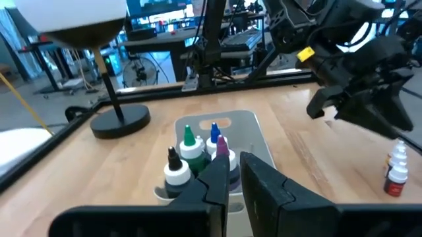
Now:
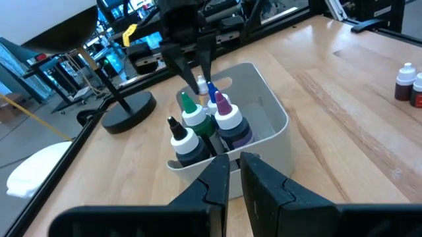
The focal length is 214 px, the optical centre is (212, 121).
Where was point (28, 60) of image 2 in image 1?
[29, 36]
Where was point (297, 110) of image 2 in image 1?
[284, 167]
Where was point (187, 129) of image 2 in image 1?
[183, 161]
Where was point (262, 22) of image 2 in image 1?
[267, 73]
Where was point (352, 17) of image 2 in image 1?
hidden
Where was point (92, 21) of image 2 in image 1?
[117, 30]
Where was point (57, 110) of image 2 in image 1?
[41, 93]
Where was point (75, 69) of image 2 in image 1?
[74, 58]
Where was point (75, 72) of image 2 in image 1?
[72, 61]
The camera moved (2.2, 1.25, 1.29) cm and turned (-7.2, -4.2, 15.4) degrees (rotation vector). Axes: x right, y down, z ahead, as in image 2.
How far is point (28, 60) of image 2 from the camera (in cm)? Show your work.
Same point in image 1: (29, 36)
Lens distortion: small
Corrected for the turn = (29, 36) rotated by (7.2, 4.2, -15.4) degrees = (29, 60)
Parallax in x = 29 - 28 = 1 px, too small to triangulate
Estimated depth ≈ 366.9 cm
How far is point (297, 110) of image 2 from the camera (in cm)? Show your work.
Same point in image 1: (284, 167)
Lens distortion: small
Corrected for the turn = (284, 167) rotated by (7.2, 4.2, -15.4) degrees = (307, 118)
Parallax in x = 307 - 297 = 10 px
Pixels from centre = 307 - 212 = 95 px
Depth = (focal length * move right - pixels from centre * move ahead) / parallax = (214 * 2.2 - 95 * 1.29) / 10 = (470.8 - 122.55) / 10 = 348.25 / 10 = 34.8 cm
